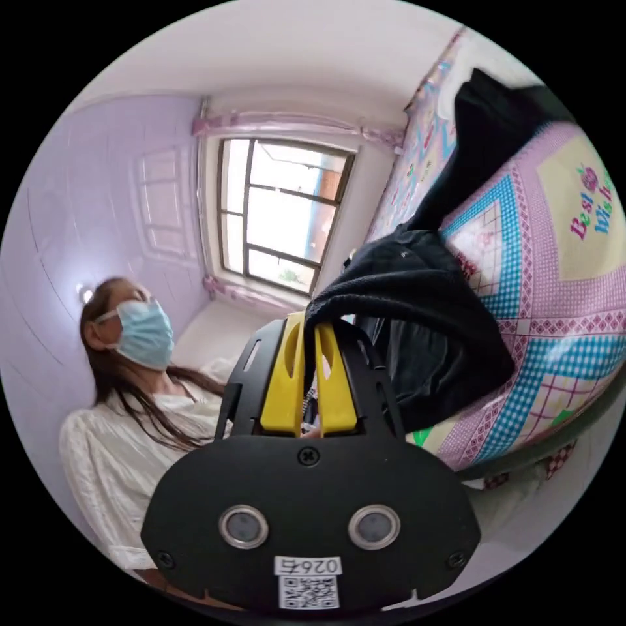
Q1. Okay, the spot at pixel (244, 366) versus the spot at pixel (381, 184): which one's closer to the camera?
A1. the spot at pixel (244, 366)

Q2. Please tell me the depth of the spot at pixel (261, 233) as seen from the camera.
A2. about 2.19 m

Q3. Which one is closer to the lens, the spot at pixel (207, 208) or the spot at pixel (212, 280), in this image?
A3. the spot at pixel (207, 208)

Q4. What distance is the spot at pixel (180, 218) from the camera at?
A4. about 1.69 m

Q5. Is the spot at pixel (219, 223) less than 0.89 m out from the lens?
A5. nope

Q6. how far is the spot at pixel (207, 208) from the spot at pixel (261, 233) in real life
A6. about 0.81 m

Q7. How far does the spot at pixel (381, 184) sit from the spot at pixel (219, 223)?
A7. about 2.10 m

